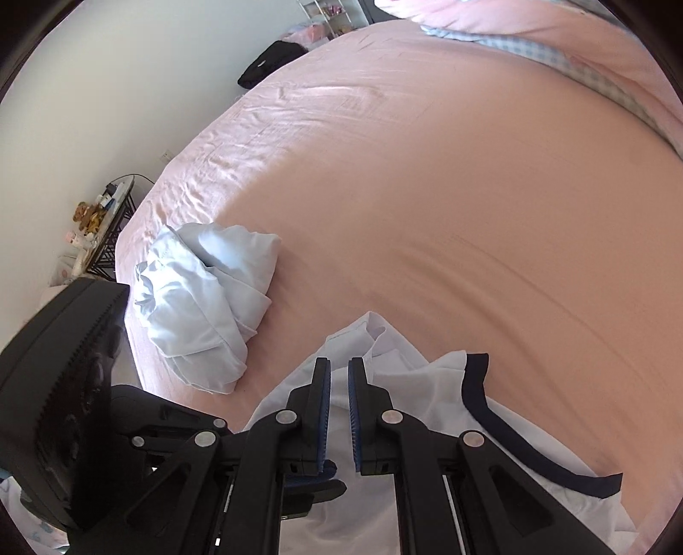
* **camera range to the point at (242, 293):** 0.22 m.
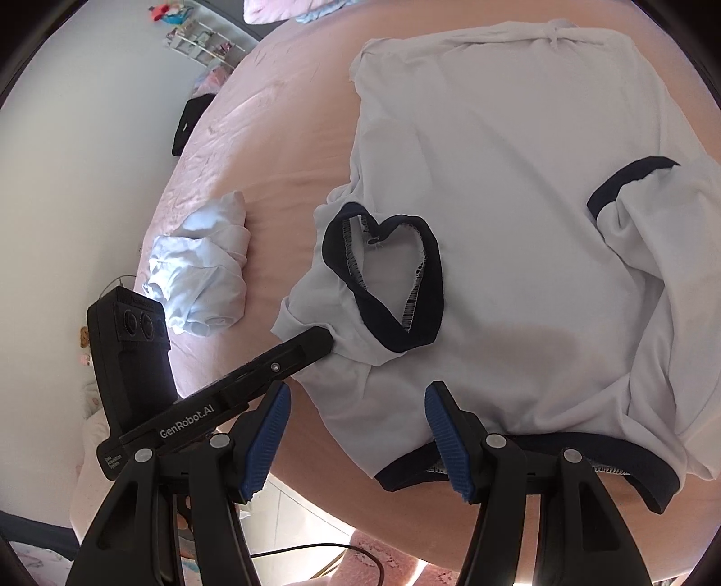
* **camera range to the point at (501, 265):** 0.14 m.
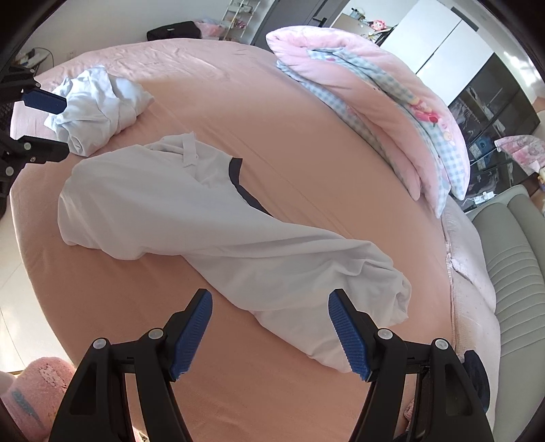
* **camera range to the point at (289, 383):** 0.17 m.
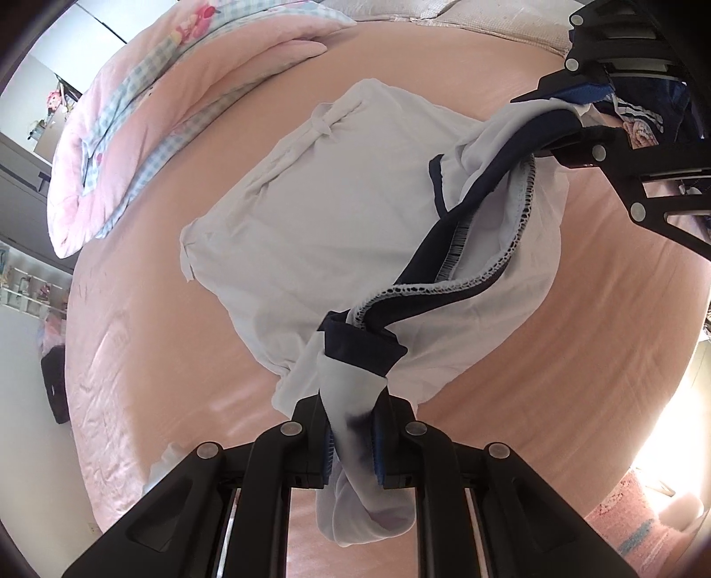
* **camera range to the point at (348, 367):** 0.08 m.
